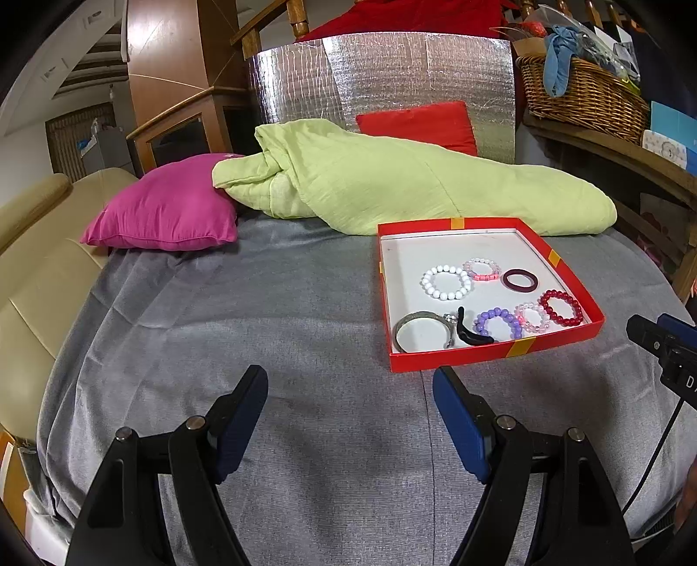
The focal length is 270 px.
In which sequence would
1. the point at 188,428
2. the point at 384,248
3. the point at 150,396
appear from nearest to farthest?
the point at 188,428 → the point at 150,396 → the point at 384,248

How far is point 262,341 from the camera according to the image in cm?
30.8

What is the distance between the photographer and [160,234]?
0.445m

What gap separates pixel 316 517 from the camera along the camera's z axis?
15.2cm

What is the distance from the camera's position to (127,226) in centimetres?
40.9

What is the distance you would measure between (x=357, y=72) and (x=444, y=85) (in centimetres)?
32.3

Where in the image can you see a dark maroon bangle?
[519, 279]

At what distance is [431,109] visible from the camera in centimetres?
74.7

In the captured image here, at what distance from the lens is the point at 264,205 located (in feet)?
1.555

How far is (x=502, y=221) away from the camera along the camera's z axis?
40.6cm

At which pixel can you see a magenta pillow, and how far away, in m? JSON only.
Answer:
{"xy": [168, 209], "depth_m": 0.444}

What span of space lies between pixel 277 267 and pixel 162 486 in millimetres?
371

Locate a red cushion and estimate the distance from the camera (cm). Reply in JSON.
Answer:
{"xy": [421, 124], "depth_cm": 76.6}

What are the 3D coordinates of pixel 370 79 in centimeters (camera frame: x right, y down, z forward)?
(8.1, -79.8, 72.6)

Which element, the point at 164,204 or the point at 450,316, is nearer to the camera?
the point at 450,316

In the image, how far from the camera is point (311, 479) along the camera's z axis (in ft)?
0.583

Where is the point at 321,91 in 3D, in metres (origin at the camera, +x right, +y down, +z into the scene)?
(-0.098, -0.769, 0.768)

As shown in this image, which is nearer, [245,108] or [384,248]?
[384,248]

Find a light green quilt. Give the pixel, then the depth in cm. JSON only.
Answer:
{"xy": [392, 183], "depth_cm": 42.0}

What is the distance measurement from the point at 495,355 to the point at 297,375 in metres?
0.201

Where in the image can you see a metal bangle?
(424, 332)

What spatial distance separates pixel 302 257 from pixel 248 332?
183mm

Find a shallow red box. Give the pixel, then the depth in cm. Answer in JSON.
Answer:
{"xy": [497, 354], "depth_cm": 23.0}
